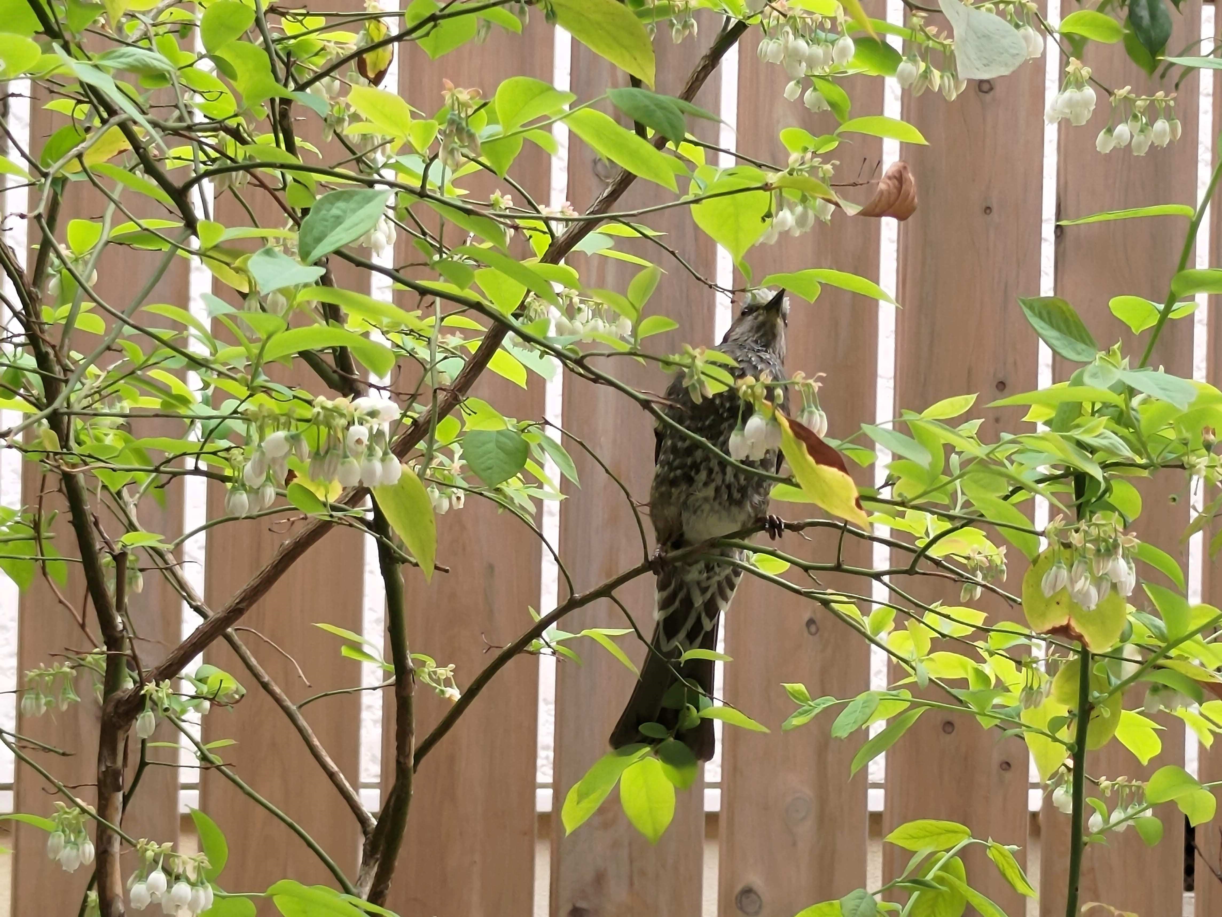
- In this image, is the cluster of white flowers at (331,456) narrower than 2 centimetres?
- no
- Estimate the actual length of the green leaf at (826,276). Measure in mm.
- around 74 millimetres
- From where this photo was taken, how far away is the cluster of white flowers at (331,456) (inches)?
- around 32.7 inches
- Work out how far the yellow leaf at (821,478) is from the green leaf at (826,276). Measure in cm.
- around 14.1 centimetres
